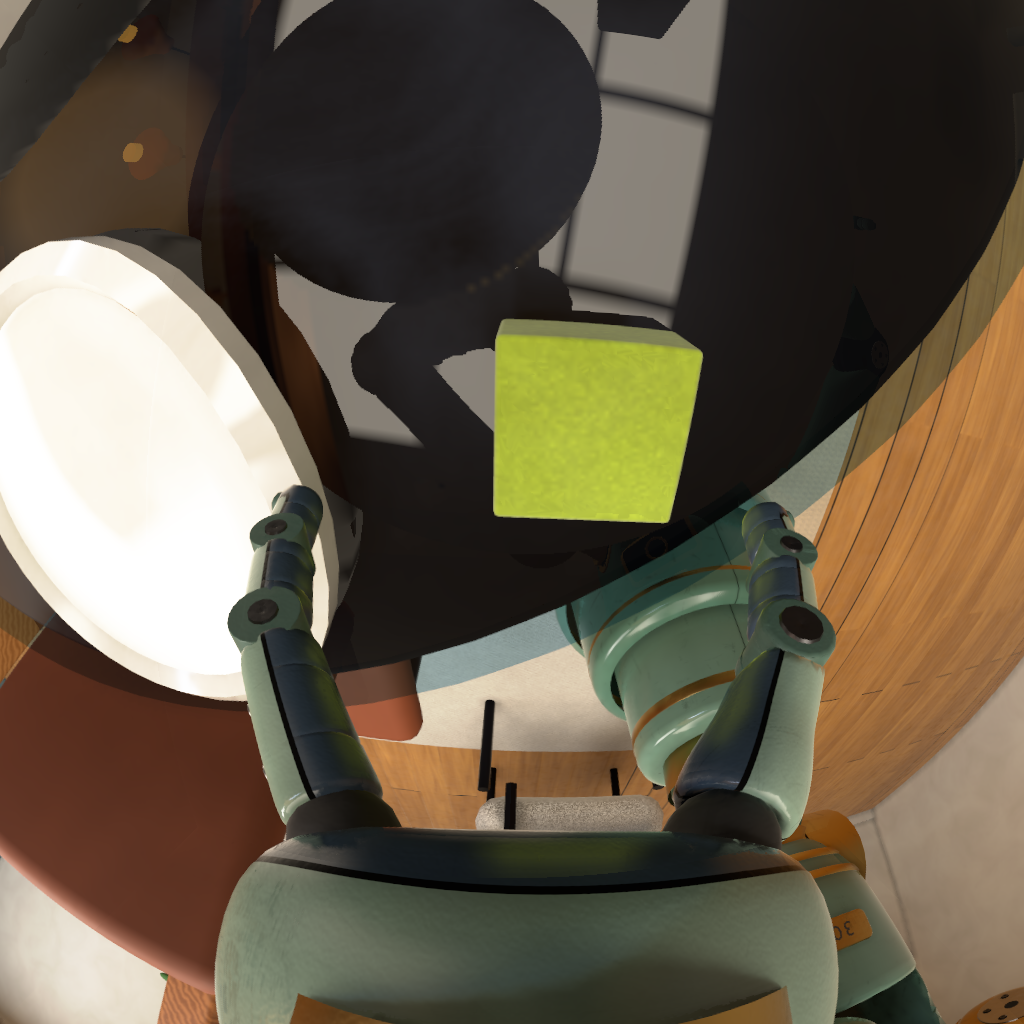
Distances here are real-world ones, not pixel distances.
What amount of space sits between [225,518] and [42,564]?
168mm

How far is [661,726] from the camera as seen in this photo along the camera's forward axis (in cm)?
33.6

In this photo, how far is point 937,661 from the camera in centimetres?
143.5

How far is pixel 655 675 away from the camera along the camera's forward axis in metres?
0.372

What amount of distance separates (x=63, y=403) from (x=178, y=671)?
0.156 metres

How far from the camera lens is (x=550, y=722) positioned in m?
1.515

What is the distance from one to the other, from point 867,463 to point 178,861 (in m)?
1.419

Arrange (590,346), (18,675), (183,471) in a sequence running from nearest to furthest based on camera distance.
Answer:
(590,346)
(183,471)
(18,675)

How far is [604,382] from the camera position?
110 mm

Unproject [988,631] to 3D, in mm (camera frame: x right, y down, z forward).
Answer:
(2302, 577, 1349)

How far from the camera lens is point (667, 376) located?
0.355ft

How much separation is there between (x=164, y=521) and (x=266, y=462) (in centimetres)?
8.3

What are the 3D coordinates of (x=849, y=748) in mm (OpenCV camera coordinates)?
(1812, 1270, 1814)

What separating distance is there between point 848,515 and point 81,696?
1.539m

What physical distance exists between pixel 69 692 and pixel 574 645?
1.932 ft

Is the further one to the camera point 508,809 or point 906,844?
point 906,844

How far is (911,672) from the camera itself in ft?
4.794

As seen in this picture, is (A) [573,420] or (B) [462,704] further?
(B) [462,704]

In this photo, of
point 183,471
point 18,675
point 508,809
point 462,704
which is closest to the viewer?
point 183,471

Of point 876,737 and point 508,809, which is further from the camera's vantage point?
point 876,737

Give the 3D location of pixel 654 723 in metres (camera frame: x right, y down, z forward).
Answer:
(0.118, 0.174, 0.345)

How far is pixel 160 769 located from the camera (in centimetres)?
25.7

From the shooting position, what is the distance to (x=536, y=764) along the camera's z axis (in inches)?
68.37
